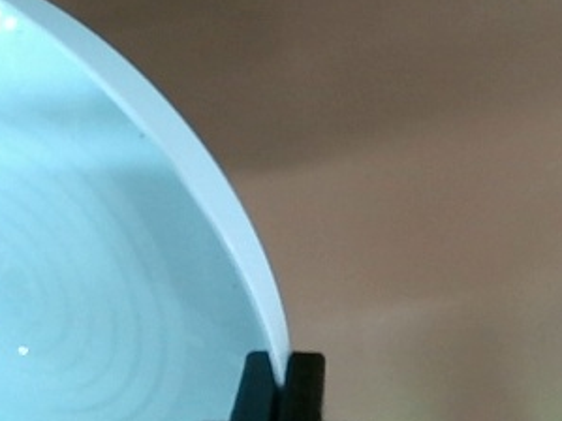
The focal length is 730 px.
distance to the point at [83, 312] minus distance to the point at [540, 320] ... -0.35m
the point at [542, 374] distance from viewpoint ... 0.58m
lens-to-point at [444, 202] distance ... 0.47m
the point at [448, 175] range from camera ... 0.45m
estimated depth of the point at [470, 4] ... 0.38m
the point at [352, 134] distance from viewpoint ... 0.43m
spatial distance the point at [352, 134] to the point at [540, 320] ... 0.23m
